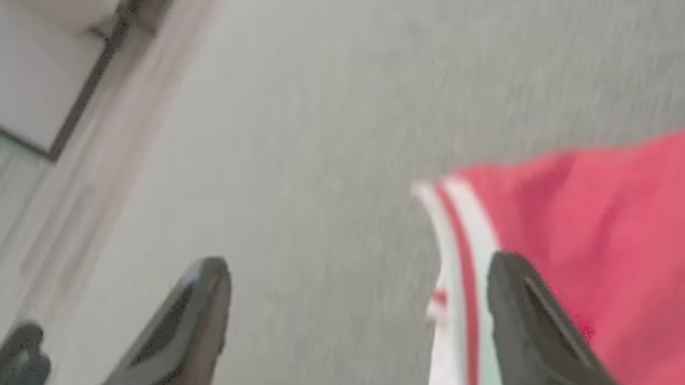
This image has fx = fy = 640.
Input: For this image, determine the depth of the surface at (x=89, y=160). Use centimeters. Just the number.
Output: 199.9
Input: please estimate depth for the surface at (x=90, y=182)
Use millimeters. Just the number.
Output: 1897
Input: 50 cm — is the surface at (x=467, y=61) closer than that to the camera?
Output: yes
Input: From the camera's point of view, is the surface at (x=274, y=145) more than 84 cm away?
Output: no
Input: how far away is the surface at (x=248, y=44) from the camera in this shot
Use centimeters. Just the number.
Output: 45.4
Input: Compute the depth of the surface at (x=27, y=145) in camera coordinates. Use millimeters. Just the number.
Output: 2179
